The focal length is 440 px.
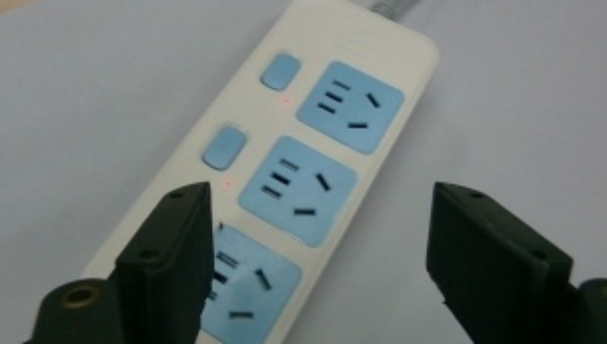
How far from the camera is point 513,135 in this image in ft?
0.691

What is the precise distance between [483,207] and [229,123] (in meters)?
0.107

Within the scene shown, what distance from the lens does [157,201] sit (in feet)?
0.510

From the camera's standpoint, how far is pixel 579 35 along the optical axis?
24.0 cm

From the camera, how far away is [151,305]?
6.8cm

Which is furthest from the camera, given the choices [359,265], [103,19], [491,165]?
[103,19]

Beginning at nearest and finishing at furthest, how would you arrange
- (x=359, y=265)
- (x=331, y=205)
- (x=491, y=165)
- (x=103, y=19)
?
1. (x=331, y=205)
2. (x=359, y=265)
3. (x=491, y=165)
4. (x=103, y=19)

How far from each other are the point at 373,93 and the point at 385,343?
0.326ft

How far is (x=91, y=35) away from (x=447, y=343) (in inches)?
8.75

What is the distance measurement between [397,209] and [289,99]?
0.221 feet

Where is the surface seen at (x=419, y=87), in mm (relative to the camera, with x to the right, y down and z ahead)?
(48, -35, 182)

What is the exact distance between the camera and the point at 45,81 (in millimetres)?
208

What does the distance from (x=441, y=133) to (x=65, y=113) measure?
0.179 meters

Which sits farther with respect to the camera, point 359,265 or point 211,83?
point 211,83

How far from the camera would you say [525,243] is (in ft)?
0.251

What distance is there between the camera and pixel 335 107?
0.175 metres

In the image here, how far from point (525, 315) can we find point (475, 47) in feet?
0.621

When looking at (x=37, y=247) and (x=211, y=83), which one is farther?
(x=211, y=83)

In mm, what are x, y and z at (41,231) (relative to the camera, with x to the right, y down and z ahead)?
(-111, 25, 177)

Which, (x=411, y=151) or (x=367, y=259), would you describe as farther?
(x=411, y=151)

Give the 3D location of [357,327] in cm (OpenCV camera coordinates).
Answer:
(2.1, 6.1, 17.0)

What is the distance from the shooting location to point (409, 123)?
8.27 inches

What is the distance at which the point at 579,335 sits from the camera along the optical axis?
0.217ft
